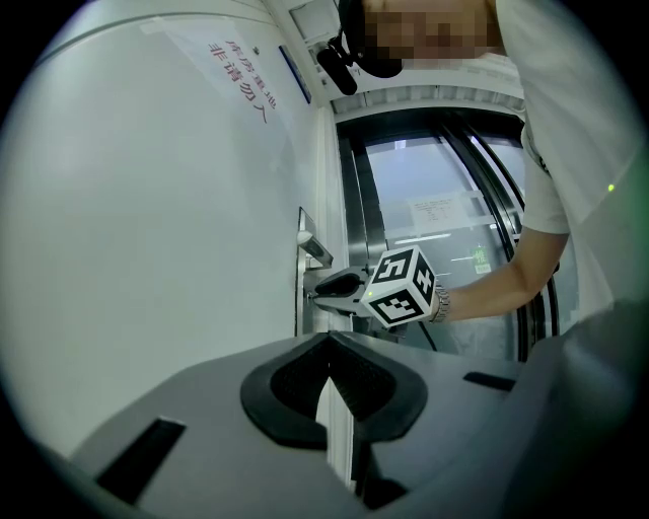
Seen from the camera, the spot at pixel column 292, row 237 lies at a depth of 296 millimeters.
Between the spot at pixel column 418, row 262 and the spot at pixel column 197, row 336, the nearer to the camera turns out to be the spot at pixel column 197, row 336.
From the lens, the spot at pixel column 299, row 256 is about 308 millimeters away.
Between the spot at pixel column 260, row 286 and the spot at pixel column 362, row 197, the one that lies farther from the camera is the spot at pixel column 362, row 197.
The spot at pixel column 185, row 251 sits 105 millimeters from the camera.
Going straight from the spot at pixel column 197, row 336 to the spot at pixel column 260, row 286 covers 100 millimeters.
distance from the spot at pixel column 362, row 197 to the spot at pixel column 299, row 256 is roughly 750 millimeters
